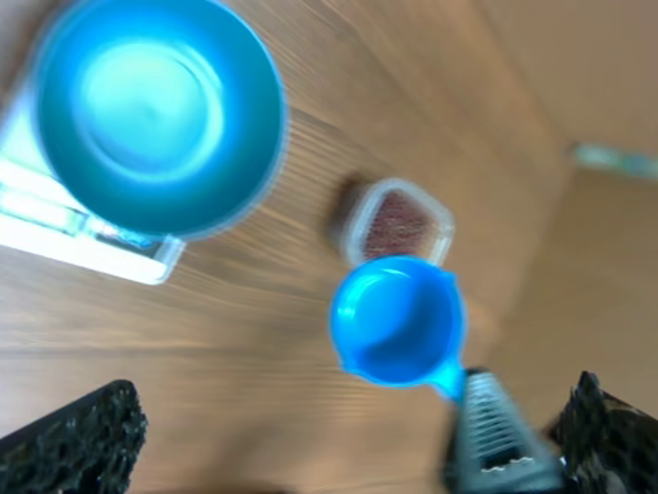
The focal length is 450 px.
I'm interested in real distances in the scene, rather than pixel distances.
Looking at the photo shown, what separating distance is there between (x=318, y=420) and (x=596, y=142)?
2.383ft

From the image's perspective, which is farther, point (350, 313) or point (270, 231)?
point (270, 231)

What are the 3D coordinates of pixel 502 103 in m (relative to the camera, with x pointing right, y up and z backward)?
(0.280, 0.231, -0.697)

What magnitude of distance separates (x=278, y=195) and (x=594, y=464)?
44.0 cm

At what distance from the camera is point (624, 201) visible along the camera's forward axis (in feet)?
2.75

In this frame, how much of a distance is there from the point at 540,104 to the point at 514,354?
497mm

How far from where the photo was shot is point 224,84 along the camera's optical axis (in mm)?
374

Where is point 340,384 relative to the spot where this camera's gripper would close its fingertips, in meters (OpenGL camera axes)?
(0.012, -0.171, -0.568)

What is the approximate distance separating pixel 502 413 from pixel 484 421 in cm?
1.4

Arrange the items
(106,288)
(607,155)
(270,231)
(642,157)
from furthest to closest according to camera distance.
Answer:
(607,155)
(642,157)
(270,231)
(106,288)

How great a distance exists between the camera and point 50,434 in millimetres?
72

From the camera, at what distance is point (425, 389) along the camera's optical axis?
2.663ft

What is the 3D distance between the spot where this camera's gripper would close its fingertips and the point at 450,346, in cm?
23.2

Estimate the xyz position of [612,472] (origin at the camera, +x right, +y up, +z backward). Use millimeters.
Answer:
(52, -42, -78)

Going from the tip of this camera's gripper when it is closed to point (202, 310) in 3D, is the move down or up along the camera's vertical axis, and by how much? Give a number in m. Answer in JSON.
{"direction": "down", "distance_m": 0.034}

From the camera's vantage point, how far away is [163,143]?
0.37m

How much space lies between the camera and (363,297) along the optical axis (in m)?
0.33

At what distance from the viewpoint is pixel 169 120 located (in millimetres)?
371

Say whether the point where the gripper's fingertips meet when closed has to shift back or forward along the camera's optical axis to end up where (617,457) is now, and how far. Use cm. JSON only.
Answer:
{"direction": "back", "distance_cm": 1.9}

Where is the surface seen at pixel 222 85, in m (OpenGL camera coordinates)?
(-0.087, 0.133, -0.375)

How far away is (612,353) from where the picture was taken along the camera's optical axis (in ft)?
2.58

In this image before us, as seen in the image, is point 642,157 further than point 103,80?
Yes

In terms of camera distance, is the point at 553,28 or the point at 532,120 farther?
the point at 532,120

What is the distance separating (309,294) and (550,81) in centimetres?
52.4

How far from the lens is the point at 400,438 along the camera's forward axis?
0.81 metres

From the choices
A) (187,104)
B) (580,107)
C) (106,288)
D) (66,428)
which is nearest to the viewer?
(66,428)

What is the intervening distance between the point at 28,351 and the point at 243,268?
0.20 meters
